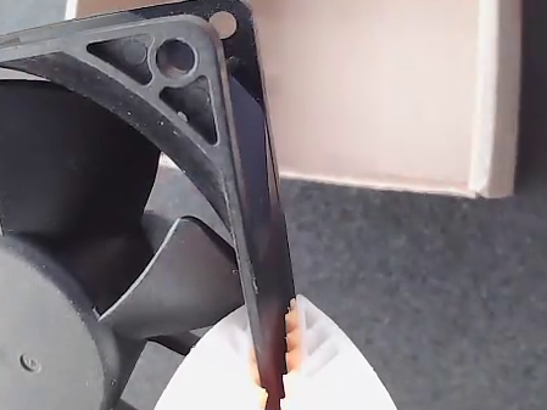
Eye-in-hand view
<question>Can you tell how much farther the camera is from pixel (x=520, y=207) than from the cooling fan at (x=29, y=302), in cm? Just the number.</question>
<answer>14.1</answer>
